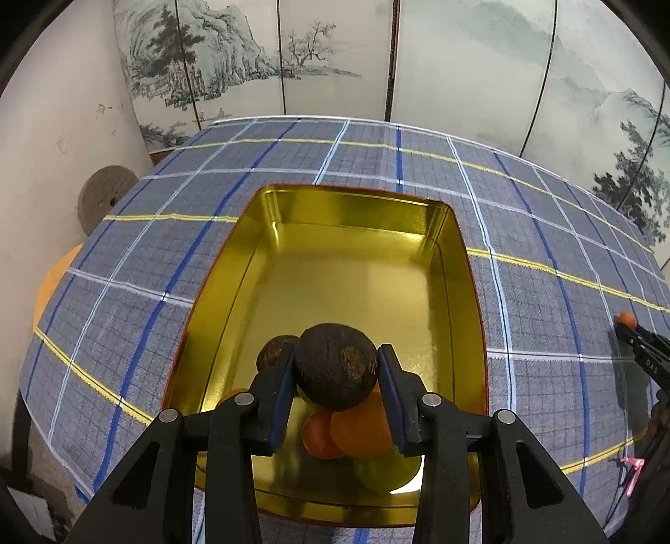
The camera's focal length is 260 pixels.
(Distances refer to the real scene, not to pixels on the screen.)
Now find how far the point at (387,285) is from the point at (360,383).
Answer: 0.126 meters.
camera to the point at (360,383) distance pls
Answer: 0.098 meters.
I'm trying to figure out if the point at (439,283) or the point at (307,490) is closer to the camera. Which?
Answer: The point at (307,490).
Answer this for the image: the point at (387,285) closer to the camera than the point at (479,118)?
Answer: Yes.
From the viewpoint of this shot, is the point at (153,242) under 0.4 meters away?
Answer: Yes.
Measure the point at (307,490) to the point at (455,79), straight line.
Answer: 0.940 meters.
